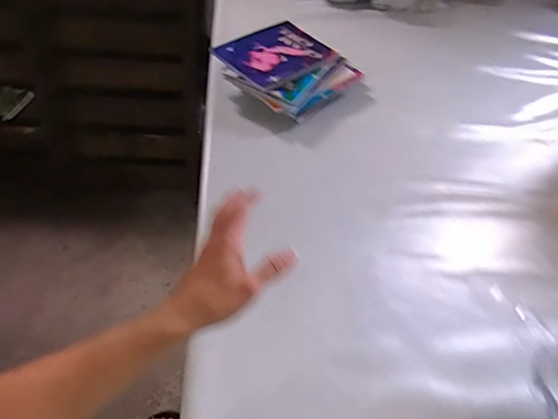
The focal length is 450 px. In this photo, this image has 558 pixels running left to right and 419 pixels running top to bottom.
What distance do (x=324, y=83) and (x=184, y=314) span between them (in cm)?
57.5

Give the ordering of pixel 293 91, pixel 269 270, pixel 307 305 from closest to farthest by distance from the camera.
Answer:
1. pixel 269 270
2. pixel 307 305
3. pixel 293 91

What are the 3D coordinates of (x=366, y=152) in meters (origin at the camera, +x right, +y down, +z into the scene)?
(0.152, -0.098, 0.786)

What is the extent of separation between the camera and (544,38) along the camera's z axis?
3.564 feet

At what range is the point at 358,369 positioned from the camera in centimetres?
53.6

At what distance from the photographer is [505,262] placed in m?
0.63

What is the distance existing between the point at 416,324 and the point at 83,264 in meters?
1.21

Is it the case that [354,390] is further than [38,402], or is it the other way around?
[354,390]

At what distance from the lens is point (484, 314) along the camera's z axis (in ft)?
1.92

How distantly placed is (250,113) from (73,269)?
0.98 m

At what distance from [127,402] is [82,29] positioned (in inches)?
44.66

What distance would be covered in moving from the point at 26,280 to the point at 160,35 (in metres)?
0.89

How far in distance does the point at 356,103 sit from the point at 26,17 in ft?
3.83

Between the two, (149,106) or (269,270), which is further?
(149,106)

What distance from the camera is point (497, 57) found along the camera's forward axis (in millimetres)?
1020

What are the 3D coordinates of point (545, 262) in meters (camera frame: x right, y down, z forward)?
(0.367, 0.074, 0.620)

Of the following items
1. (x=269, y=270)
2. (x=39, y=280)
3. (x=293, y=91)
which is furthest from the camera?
(x=39, y=280)

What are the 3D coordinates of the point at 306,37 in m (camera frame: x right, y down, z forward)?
(0.054, -0.332, 0.880)

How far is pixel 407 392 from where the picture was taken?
520mm

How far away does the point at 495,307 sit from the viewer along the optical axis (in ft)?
1.94

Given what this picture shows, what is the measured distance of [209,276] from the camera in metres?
0.37

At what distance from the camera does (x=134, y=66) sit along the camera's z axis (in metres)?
1.50

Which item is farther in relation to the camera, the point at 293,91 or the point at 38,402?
the point at 293,91
